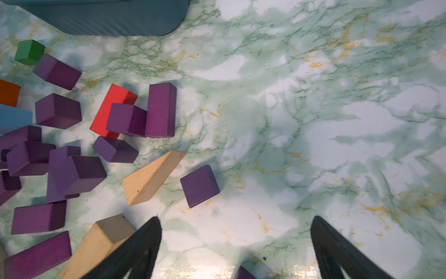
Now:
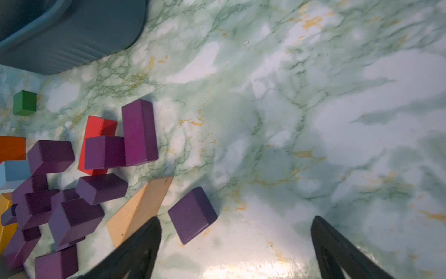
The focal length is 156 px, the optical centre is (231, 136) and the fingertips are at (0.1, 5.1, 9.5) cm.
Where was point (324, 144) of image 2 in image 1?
[310, 150]
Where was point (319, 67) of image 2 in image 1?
[316, 97]
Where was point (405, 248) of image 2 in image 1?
[349, 227]
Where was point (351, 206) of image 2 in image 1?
[320, 195]
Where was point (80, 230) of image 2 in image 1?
[83, 185]
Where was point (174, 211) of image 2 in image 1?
[185, 180]
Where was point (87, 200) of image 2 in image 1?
[104, 157]
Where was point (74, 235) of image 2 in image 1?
[74, 189]
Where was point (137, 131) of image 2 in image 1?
[162, 108]
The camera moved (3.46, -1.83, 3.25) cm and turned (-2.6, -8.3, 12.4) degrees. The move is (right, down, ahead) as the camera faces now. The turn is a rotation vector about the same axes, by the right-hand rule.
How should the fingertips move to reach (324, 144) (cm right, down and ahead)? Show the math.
Same point in image 1: (310, 150)
Lens distortion: small
With the camera's turn undone = (310, 150) rotated by (2.6, 8.3, -12.4) degrees = (341, 122)
Disparity in y = 122 - 144 = -22 px
Pixels from centre = 122 - 136 = -14 px
Depth = (focal length * move down - pixels from centre * move ahead) / disparity = (156 * (-1.83) - (-14) * 3.25) / (-22) = (-285.48 - (-45.5)) / (-22) = -239.98 / (-22) = 10.9 cm
Right of the camera = (x - centre x) * depth / focal length = (324 - 231) * 10.9 / 156 = 6.5 cm
Down from the camera = (y - centre y) * depth / focal length = (144 - 136) * 10.9 / 156 = 0.6 cm
Offset = (right, down, depth) - fingertips = (6.5, 0.6, 10.9) - (0.1, 5.1, 9.5) = (6.4, -4.5, 1.4) cm
Is that point where the fingertips would close? no
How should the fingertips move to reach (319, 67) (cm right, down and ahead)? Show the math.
Same point in image 1: (316, 97)
Lens distortion: small
With the camera's turn undone = (316, 97) rotated by (2.6, 8.3, -12.4) degrees = (337, 63)
Disparity in x = 337 - 319 = 18 px
Pixels from centre = 337 - 231 = 106 px
Depth = (focal length * move right - pixels from centre * move ahead) / disparity = (156 * 3.46 - 106 * 3.25) / 18 = (539.76 - 344.5) / 18 = 195.26 / 18 = 10.8 cm
Right of the camera ~ 6.1 cm
Down from the camera ~ -4.5 cm
Offset = (right, down, depth) - fingertips = (6.1, -4.5, 10.8) - (0.1, 5.1, 9.5) = (6.0, -9.6, 1.3) cm
Is that point where the fingertips would close? no
